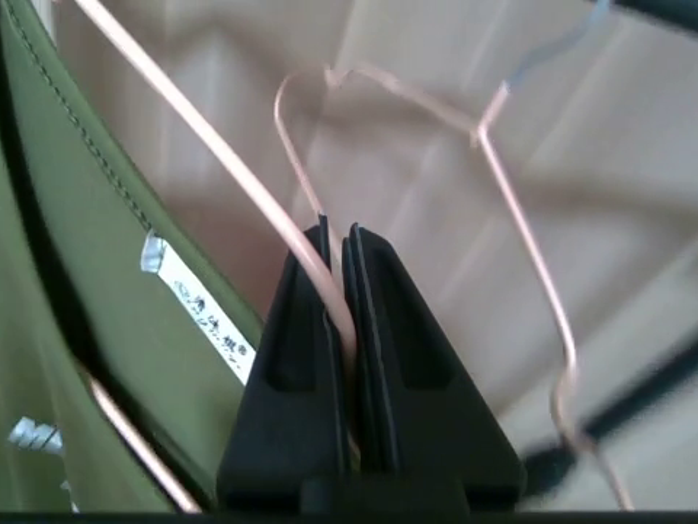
From the camera's point of view, which is nearer: the spot at (503,368) or the spot at (486,214)? Use a full sentence.
From the camera's viewpoint, the closer of the spot at (503,368) and the spot at (486,214) is the spot at (486,214).
For the spot at (474,299) and the spot at (543,50), whose distance to the camera is larger? Use a full sentence.
Between the spot at (474,299) and the spot at (543,50), the object deeper in the scene is the spot at (474,299).
Looking at this photo, what's the depth of the spot at (592,297)? Tell me briefly.
The spot at (592,297) is at a depth of 19.1 in.
The spot at (624,277) closer than 10 in to the lens? (Y/N)
N
What's the camera depth reading for the spot at (514,313)? Use a full sentence.
The spot at (514,313) lies at roughly 20.1 in from the camera.
